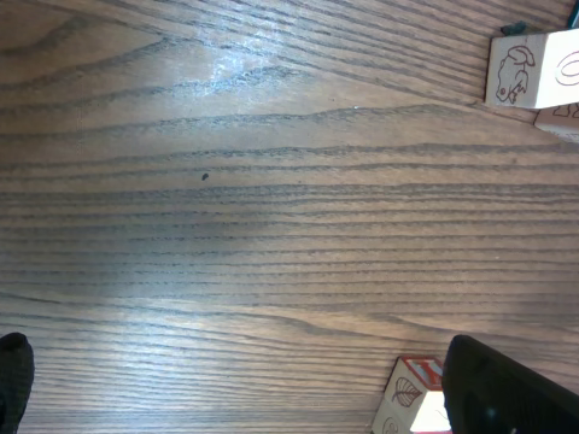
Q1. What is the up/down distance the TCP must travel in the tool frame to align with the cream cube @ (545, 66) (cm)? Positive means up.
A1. 5.8

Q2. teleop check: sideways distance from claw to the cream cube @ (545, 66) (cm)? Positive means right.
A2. 13.1

